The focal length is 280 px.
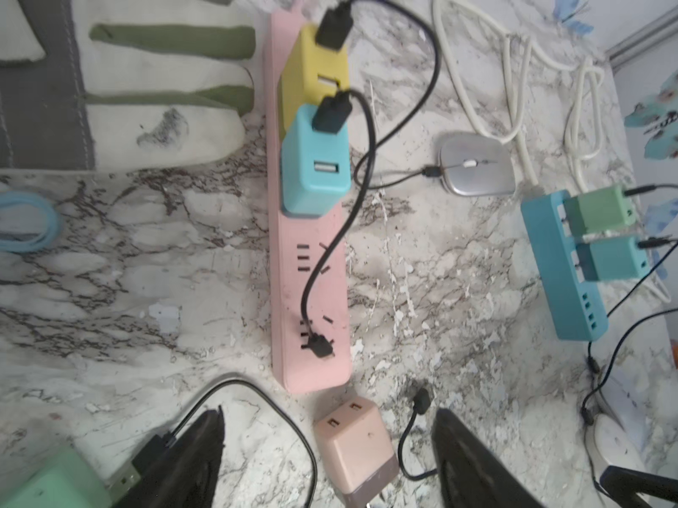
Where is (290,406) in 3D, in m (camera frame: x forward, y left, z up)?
(0.178, 0.032, -0.091)

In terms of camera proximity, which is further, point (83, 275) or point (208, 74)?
point (208, 74)

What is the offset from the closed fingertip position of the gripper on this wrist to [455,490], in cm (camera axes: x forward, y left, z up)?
(-1.3, -3.8, -1.0)

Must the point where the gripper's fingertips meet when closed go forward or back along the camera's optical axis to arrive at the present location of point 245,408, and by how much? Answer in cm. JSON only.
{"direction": "forward", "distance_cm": 7.0}

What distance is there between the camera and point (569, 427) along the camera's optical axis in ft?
1.076

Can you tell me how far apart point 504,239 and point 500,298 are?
0.204ft

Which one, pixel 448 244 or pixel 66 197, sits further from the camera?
pixel 448 244

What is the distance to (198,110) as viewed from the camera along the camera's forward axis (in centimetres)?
16.3

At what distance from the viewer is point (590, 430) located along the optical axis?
0.337m

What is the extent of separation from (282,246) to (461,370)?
0.645 feet

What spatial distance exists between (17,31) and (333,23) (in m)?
0.155

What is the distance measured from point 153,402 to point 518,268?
1.152 ft

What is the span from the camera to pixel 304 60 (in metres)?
0.138

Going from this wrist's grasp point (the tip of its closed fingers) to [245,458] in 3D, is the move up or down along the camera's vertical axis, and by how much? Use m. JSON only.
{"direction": "down", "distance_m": 0.059}

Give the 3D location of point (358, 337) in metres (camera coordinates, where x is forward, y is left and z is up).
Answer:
(0.211, -0.013, -0.058)

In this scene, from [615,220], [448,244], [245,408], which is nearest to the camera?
[245,408]

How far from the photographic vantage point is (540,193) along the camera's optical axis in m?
0.353

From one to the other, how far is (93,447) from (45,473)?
0.066 ft

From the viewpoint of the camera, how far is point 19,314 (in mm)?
122

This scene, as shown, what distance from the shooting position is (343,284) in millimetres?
181

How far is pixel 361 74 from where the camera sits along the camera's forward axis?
0.255 meters

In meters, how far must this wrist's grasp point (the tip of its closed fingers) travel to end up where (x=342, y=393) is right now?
0.111

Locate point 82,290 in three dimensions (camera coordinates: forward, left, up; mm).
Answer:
(135, 129, -17)

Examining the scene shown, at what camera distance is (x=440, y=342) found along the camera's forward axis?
251mm

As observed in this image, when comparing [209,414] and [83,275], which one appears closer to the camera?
[209,414]

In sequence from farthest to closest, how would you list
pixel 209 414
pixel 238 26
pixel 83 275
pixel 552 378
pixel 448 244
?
pixel 552 378 > pixel 448 244 > pixel 238 26 > pixel 83 275 > pixel 209 414

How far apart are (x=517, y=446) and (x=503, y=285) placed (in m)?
0.144
